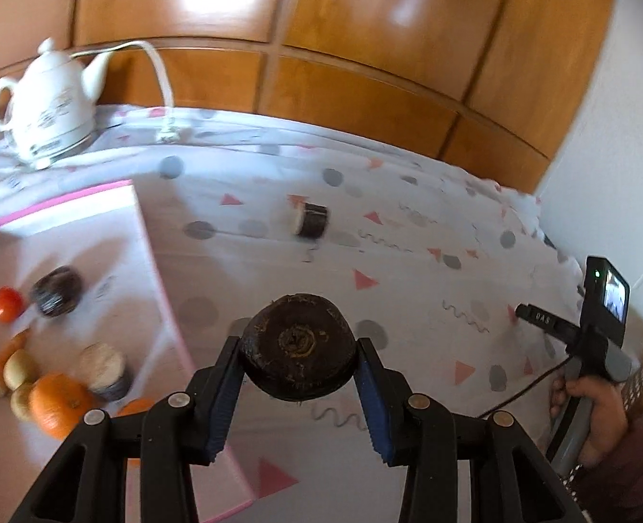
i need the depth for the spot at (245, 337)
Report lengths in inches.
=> 4
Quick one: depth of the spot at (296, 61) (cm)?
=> 41
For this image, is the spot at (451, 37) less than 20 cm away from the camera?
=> nope
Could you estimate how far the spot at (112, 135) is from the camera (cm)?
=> 36
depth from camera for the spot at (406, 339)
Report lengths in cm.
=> 25
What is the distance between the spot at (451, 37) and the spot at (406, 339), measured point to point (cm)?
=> 53
